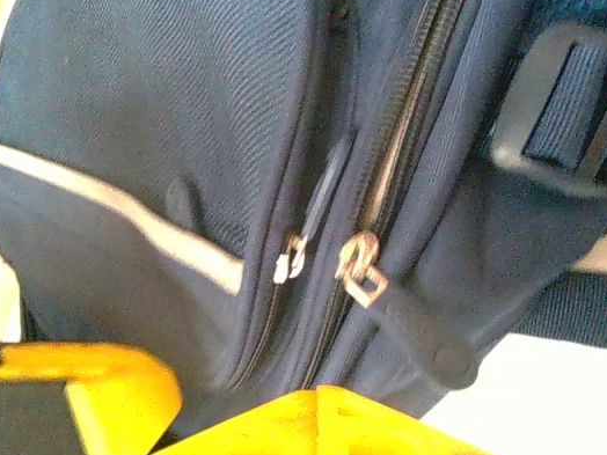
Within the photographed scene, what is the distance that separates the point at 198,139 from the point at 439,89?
0.257ft

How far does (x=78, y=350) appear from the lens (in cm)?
18.1

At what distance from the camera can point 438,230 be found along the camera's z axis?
118mm

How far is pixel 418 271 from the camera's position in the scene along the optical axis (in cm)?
12.0

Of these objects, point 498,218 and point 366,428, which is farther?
point 498,218

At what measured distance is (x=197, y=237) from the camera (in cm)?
15.0

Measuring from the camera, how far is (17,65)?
0.772 ft

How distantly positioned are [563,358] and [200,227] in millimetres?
122

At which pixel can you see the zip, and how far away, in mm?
(397,156), 113 mm

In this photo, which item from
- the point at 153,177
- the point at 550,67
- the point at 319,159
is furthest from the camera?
the point at 153,177

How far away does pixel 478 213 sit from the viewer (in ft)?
0.39

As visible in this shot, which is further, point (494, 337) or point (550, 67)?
point (494, 337)

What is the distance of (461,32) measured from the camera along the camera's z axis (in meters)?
0.11

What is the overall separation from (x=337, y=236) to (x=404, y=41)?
50 mm

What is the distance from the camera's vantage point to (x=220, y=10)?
14.0 cm

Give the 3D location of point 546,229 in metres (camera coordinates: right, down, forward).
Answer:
(0.063, 0.001, 0.118)

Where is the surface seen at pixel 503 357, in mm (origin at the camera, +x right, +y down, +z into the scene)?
(67, 44, 151)

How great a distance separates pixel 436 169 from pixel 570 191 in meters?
0.03
